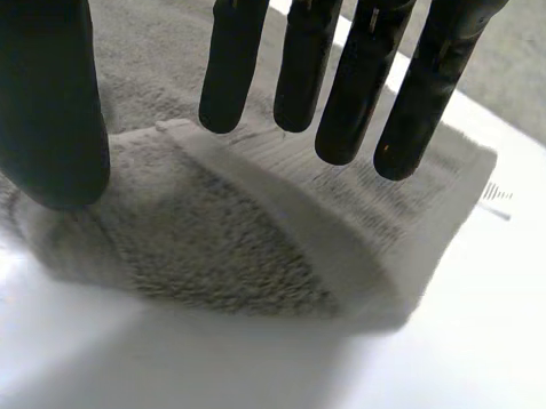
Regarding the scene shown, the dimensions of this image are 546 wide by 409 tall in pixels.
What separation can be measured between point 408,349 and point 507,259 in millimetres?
120

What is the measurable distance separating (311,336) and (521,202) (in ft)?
0.858

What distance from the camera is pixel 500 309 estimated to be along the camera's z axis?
8.58 inches

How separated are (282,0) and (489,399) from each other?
0.488 metres

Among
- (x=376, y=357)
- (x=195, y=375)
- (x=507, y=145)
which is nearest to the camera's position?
(x=195, y=375)

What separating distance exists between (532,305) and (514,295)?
1.1cm

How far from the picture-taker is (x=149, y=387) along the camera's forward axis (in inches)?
4.75

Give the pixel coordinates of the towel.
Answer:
[224, 239]

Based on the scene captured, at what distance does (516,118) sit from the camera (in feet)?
1.835

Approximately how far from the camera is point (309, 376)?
14.5 centimetres

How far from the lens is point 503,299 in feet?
0.735

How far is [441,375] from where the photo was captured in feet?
0.557

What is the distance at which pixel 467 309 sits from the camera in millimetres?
206

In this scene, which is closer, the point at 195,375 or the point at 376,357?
the point at 195,375

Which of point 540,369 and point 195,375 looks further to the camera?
point 540,369

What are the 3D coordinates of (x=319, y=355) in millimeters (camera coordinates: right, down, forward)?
(15, 51, 152)

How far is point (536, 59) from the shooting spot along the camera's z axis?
532 mm

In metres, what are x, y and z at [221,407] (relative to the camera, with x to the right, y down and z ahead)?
(-0.014, 0.057, 0.126)
